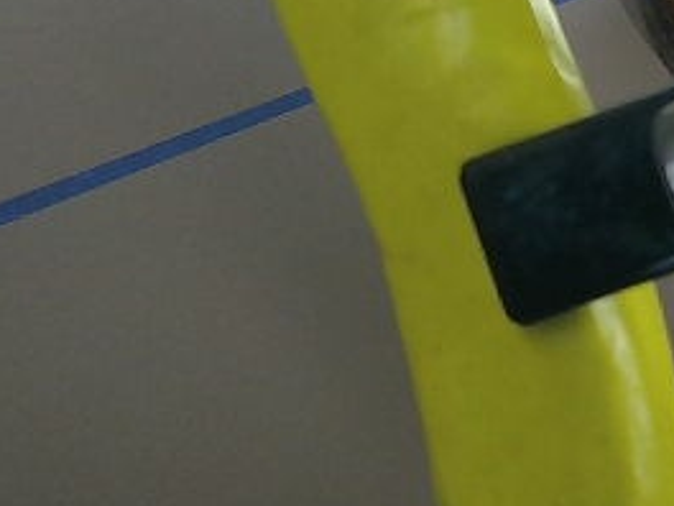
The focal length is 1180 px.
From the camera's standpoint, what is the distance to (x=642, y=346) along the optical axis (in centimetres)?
17.9

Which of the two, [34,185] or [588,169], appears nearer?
[588,169]

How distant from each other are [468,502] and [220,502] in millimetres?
381

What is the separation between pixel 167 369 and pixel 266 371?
0.178ft

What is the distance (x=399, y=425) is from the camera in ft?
2.09

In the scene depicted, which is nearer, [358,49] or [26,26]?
[358,49]

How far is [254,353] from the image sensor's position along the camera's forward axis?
60.1 centimetres

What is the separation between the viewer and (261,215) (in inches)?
25.22

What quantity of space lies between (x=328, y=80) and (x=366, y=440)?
1.464ft

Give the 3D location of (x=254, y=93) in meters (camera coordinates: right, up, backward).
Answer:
(-0.047, 0.090, -0.675)

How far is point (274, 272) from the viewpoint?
2.065 feet

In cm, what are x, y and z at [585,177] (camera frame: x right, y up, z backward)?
(3.3, 1.0, -15.5)

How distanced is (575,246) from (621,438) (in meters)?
0.04

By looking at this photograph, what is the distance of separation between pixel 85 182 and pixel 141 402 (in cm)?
11.1

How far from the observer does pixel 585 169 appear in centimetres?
15.5

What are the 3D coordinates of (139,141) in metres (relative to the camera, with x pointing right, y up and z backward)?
(-0.099, 0.057, -0.614)

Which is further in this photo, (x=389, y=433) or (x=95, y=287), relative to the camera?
(x=389, y=433)

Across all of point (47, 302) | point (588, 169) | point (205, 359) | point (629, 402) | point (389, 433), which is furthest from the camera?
point (389, 433)

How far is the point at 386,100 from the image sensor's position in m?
0.18

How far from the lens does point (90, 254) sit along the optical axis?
1.876ft

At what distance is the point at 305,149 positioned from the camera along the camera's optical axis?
0.68 m

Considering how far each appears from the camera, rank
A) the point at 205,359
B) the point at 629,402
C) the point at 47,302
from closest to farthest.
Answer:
the point at 629,402
the point at 47,302
the point at 205,359
